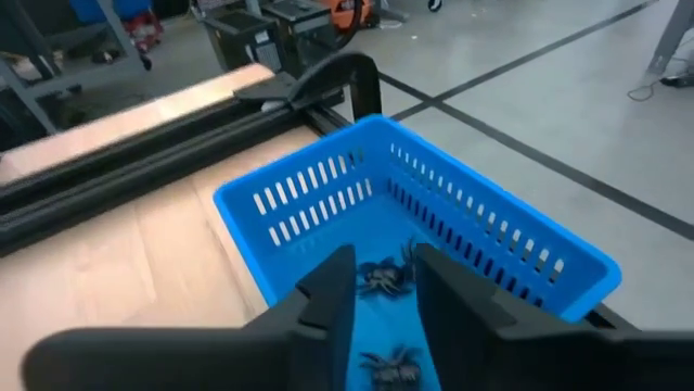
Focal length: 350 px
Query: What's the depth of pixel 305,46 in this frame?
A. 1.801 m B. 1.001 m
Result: A
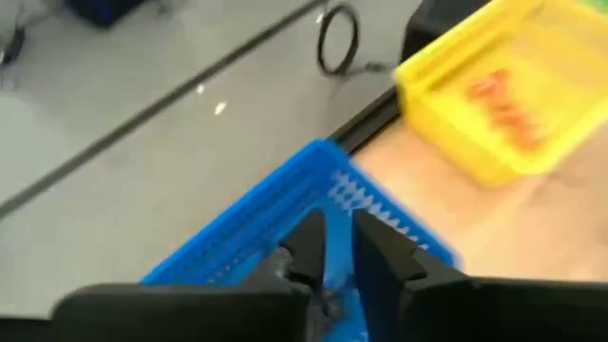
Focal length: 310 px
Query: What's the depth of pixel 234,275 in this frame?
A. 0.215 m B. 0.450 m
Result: A
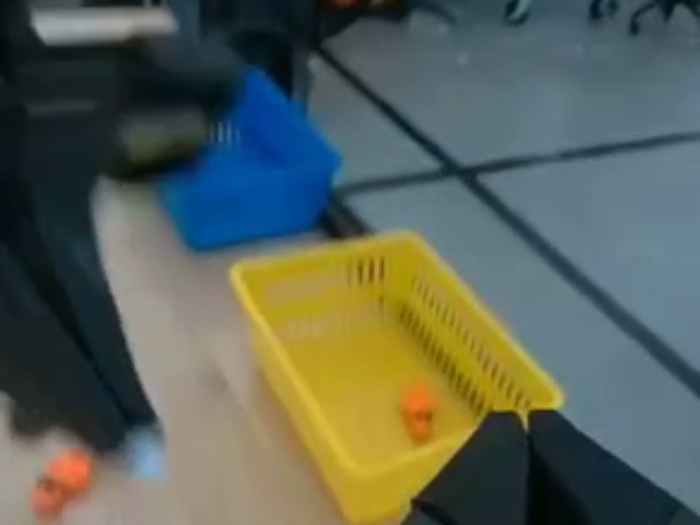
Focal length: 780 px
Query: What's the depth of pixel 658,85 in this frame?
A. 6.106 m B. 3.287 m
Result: B
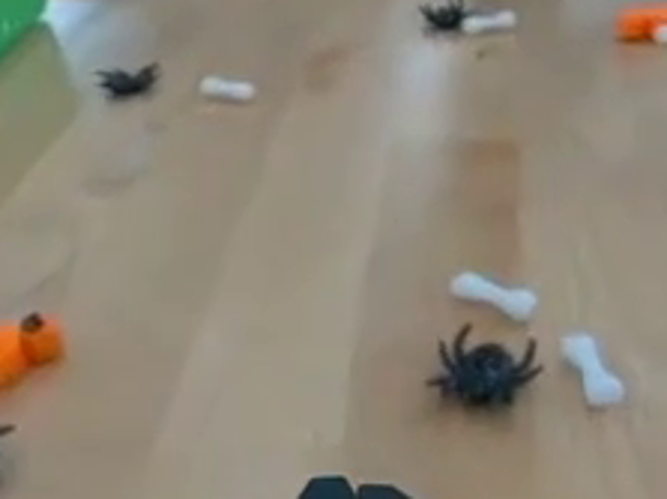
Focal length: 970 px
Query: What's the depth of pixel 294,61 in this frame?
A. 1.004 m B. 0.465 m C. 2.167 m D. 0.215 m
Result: B
